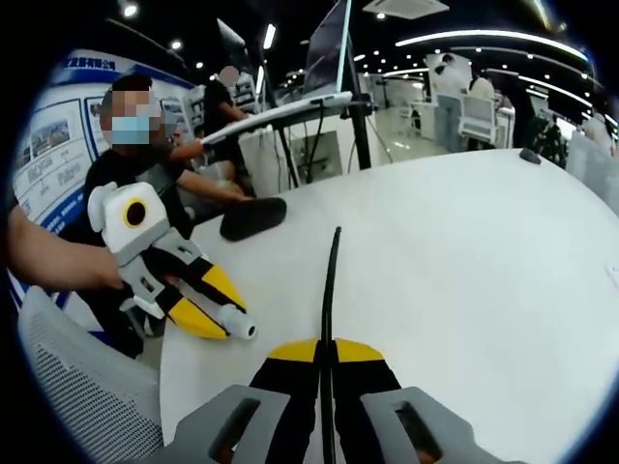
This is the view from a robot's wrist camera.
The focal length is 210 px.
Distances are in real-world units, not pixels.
Input: how far is it the spot at pixel (354,329) to the spot at pixel (390,207)
Output: 17.4 centimeters.
Input: how far is it the spot at pixel (394,129) to the spot at pixel (404,186)
Output: 485.6 centimeters.
Input: how far is it the spot at pixel (247,249) to the spot at pixel (424,365)
Output: 22.3 centimeters.
Input: Which is nearest the camera out of the spot at pixel (247,249) and the spot at pixel (354,329)?
Output: The spot at pixel (354,329).
Input: How far into the scene is the spot at pixel (404,186), counting from the camera?
Output: 29.6 centimeters.
